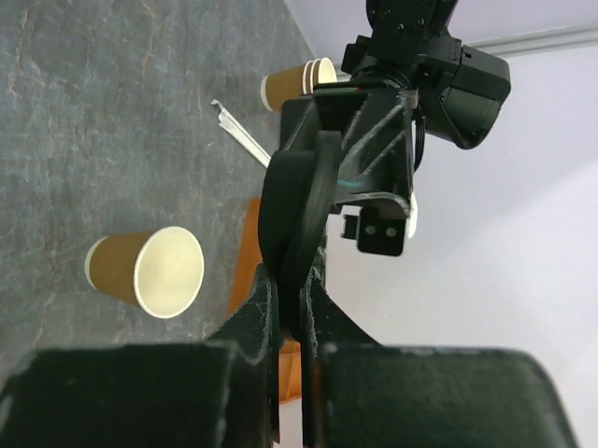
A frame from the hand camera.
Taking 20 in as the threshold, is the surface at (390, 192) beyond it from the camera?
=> No
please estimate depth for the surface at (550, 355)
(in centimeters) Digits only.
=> 62.3
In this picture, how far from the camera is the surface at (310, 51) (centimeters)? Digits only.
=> 82.9
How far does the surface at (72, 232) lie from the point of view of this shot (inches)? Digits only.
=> 13.9
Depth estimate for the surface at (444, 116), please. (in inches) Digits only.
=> 11.3
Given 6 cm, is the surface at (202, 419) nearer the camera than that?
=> Yes
